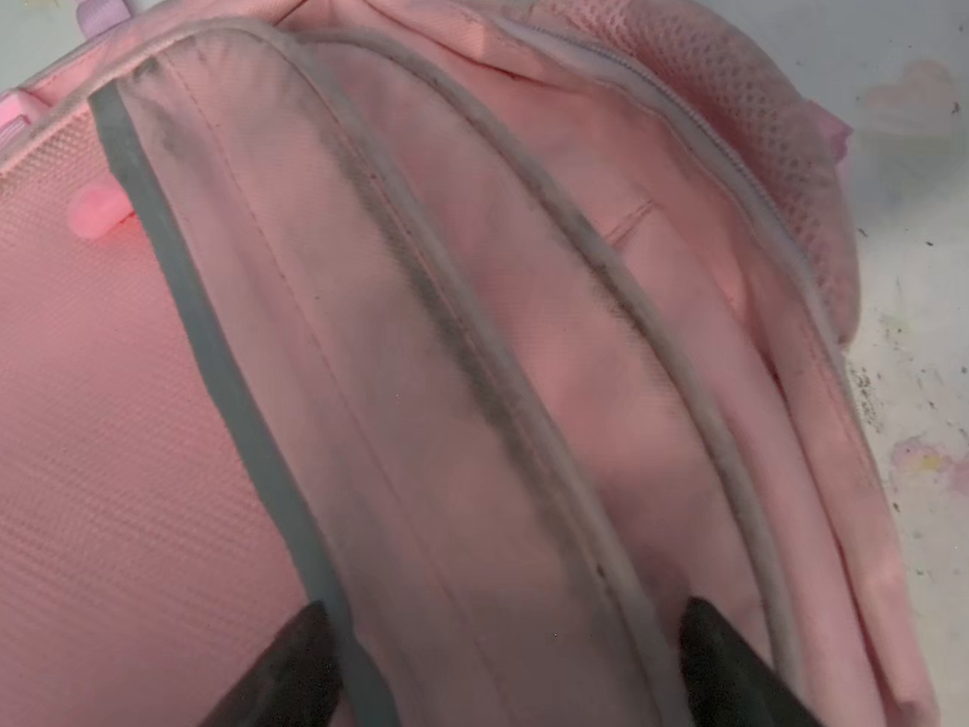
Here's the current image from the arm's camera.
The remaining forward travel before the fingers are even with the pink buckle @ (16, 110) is 0.111 m.
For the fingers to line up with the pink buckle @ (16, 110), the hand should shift 0.158 m to the left.
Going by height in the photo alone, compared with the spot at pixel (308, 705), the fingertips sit higher.
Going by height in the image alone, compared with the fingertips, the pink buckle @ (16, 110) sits higher.
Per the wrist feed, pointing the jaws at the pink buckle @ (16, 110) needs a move up.
